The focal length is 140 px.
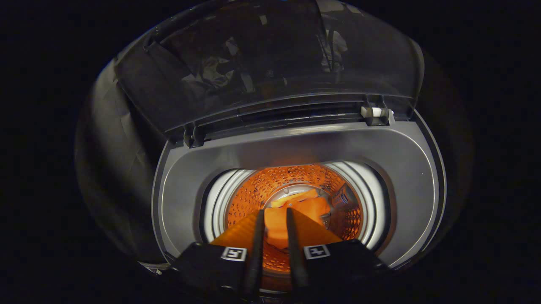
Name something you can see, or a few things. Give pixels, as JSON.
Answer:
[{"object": "raised dark translucent lid", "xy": [262, 63]}, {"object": "perforated steel drum", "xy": [254, 194]}]

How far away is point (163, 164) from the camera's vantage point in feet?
0.521

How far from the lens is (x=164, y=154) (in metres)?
0.166

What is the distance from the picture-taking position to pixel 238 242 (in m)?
0.076

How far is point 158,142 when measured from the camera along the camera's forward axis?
0.485 metres

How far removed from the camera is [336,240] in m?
0.071

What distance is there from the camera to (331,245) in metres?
0.060
